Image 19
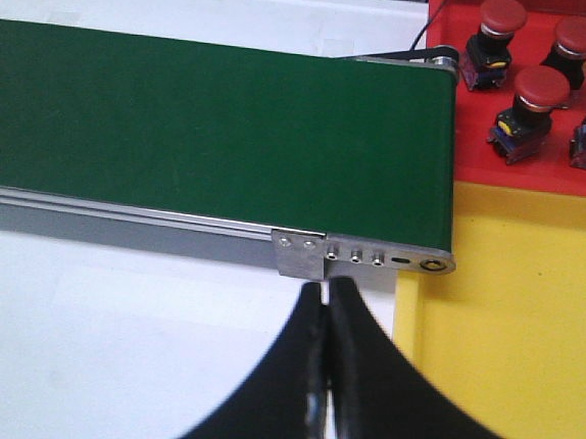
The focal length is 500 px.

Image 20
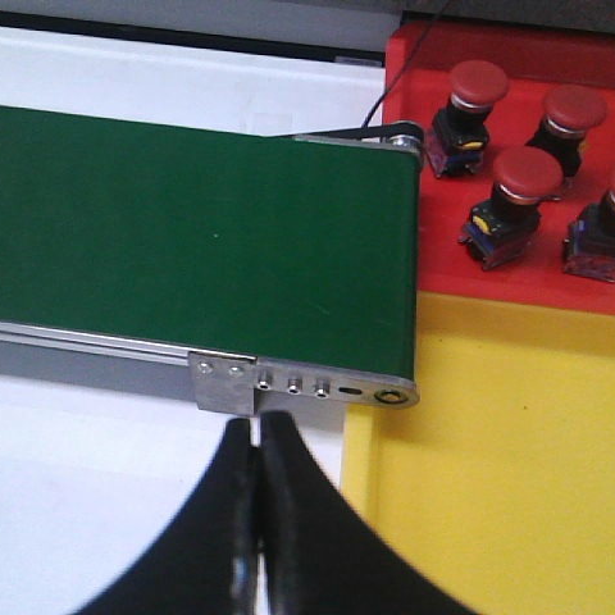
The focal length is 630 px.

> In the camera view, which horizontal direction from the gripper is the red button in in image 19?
right
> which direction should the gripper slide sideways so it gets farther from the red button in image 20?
left
